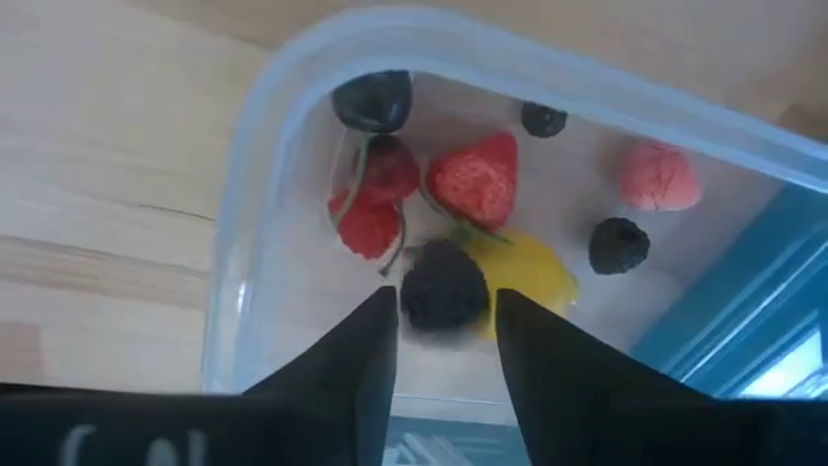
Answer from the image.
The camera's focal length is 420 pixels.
1. Q: lateral offset of the yellow lemon from the end effector's fingertips. Tell me briefly.
That's 0.033 m right.
2. How far is the dark berry from the end of the gripper fingers? Tell me briefly.
Roughly 0.008 m.
3. In this picture, how far from the camera is the yellow lemon? Tell me briefly.
0.158 m from the camera.
